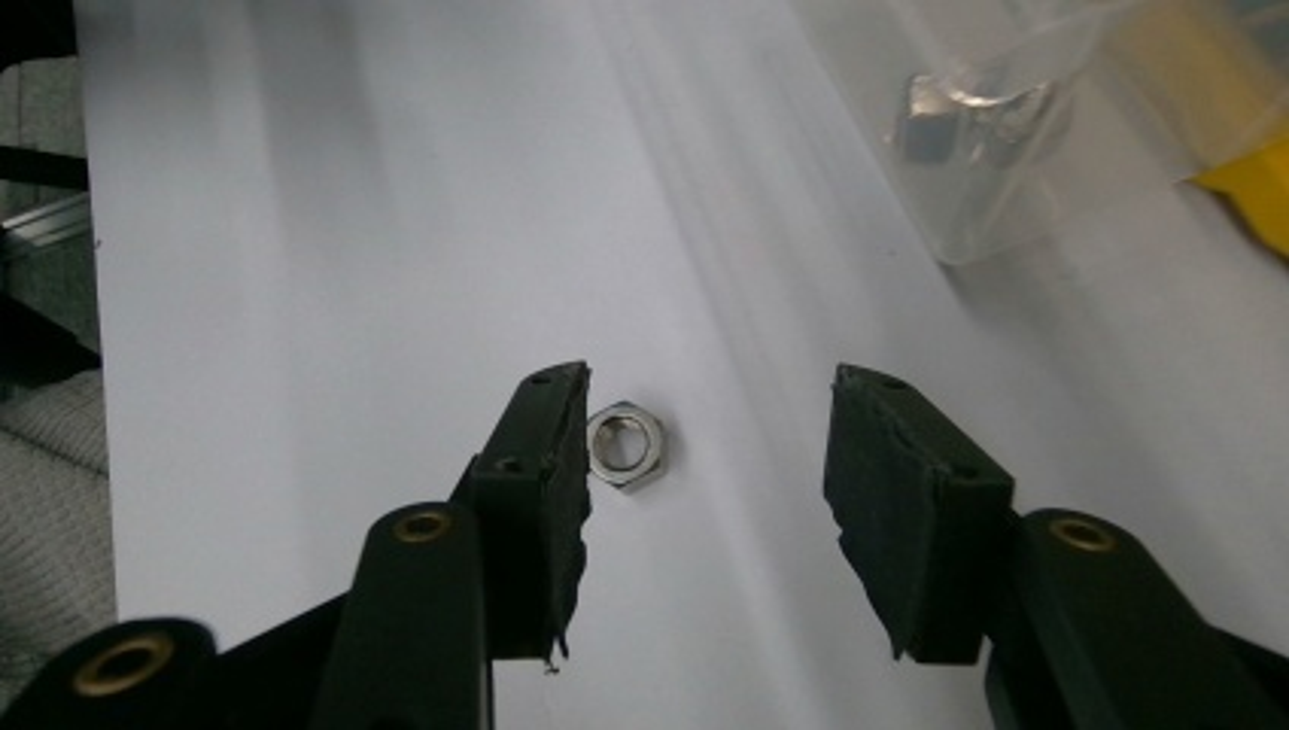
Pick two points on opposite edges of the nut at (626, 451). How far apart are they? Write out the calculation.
Actual size ≈ 2.3 cm
Edge pixels: (626, 403), (626, 488)
Apparent size = 488 - 403 = 85 px
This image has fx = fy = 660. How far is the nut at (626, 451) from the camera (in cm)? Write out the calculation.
Distance from the camera = focal length * actual size / apparent size = 660 * 2.3 / 85 = 17.9 cm
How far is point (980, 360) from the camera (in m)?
0.176
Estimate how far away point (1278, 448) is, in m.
0.157
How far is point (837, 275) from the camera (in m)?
0.191
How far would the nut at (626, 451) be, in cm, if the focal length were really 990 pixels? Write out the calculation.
Distance from the camera = focal length * actual size / apparent size = 990 * 2.3 / 85 = 26.8 cm
